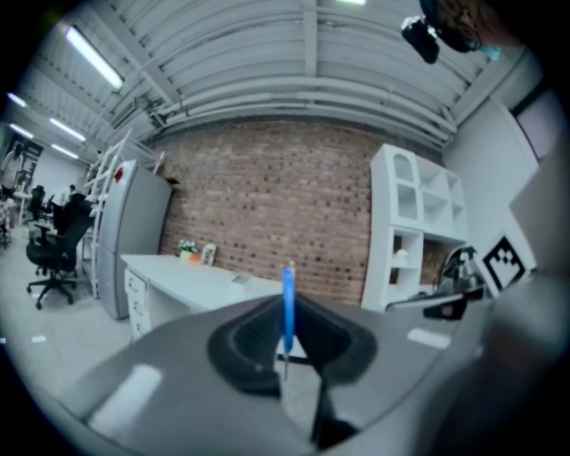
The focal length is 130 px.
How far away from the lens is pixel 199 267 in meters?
0.950

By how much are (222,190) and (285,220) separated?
2.339 feet

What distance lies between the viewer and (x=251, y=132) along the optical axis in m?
1.324

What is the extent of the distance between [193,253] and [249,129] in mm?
1476

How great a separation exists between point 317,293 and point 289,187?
3.050 ft

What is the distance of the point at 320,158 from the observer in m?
1.180

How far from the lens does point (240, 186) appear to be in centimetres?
122.0

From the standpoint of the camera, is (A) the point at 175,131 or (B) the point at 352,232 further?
(A) the point at 175,131

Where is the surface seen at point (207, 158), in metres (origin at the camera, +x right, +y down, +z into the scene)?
(-0.904, -0.817, 1.336)

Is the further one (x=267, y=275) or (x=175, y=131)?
(x=175, y=131)

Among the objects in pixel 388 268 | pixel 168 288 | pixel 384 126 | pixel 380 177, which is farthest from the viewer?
pixel 384 126

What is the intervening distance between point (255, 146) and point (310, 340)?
156.9cm

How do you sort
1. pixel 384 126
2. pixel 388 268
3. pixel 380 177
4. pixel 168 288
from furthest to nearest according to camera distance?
1. pixel 384 126
2. pixel 380 177
3. pixel 388 268
4. pixel 168 288

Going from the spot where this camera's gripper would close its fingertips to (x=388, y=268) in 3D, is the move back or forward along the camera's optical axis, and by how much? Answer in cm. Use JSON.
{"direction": "forward", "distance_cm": 59.7}

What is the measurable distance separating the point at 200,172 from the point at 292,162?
1034 millimetres

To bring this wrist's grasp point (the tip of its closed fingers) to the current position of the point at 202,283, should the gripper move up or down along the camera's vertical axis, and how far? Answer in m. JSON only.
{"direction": "down", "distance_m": 0.267}

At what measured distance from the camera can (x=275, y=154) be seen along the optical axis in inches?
48.66

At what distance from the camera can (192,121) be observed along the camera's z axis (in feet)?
5.018

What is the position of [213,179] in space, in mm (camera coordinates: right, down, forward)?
(-763, -514, 1274)

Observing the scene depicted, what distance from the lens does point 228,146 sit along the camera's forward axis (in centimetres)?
132.6

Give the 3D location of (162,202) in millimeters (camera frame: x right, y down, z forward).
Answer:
(-1351, -279, 1159)

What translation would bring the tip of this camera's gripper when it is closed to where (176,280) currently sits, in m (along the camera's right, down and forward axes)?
(-0.618, 0.240, 0.495)

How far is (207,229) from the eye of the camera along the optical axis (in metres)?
1.194

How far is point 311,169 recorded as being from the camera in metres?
1.171

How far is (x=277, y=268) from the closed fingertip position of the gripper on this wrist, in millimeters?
999

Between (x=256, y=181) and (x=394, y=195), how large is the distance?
3.689 feet

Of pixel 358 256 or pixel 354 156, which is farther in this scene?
pixel 354 156
